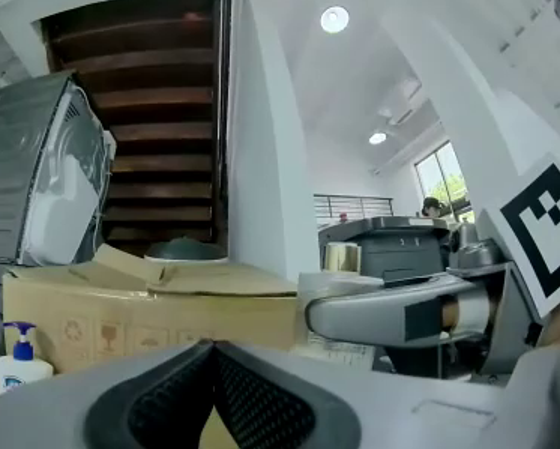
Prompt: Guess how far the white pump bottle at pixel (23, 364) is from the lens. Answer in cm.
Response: 14 cm

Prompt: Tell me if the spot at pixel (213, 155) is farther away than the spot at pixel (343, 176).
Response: no

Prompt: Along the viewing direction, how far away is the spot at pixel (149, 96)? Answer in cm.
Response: 132 cm

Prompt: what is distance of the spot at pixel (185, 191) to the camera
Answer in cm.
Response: 190 cm

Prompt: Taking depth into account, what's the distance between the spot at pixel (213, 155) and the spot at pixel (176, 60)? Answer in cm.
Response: 75 cm

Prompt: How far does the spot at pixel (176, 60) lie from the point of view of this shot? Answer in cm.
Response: 121 cm

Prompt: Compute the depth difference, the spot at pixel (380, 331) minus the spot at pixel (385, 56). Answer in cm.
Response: -425 cm

